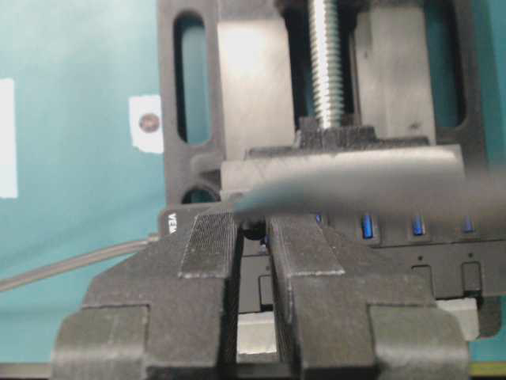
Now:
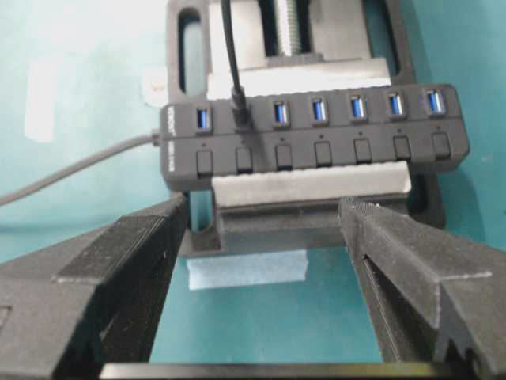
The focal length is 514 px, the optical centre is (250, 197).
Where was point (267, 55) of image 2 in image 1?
[294, 88]
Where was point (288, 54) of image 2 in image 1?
[327, 122]
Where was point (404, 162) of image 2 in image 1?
[472, 300]
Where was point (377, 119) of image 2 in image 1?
[443, 238]
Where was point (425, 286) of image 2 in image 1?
on the gripper
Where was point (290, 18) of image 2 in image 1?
[332, 63]
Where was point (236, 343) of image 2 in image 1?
out of view
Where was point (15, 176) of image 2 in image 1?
out of view
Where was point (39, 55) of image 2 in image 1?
out of view
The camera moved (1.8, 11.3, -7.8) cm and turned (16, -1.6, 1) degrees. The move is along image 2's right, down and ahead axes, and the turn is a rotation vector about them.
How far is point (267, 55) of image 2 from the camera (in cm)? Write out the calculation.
Match in image 1: (294, 88)
Lens distortion: small
Corrected for the turn = (294, 88) rotated by (-16, 1.6, -1) degrees = (307, 232)
Disparity in y = 232 - 55 = 177 px
Pixels from centre = 232 - 197 = 35 px
Depth = (focal length · move down - pixels from centre · move ahead) / disparity = (514 · 11.3 - 35 · (-7.8)) / 177 = (5808.2 - (-273)) / 177 = 6081.2 / 177 = 34.4 cm
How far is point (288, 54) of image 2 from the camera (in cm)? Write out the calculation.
Match in image 1: (327, 122)
Lens distortion: small
Corrected for the turn = (327, 122) rotated by (-16, 1.6, -1) degrees = (342, 265)
Disparity in y = 265 - 54 = 211 px
Pixels from centre = 265 - 197 = 68 px
Depth = (focal length · move down - pixels from centre · move ahead) / disparity = (514 · 11.3 - 68 · (-7.8)) / 211 = (5808.2 - (-530.4)) / 211 = 6338.6 / 211 = 30.0 cm
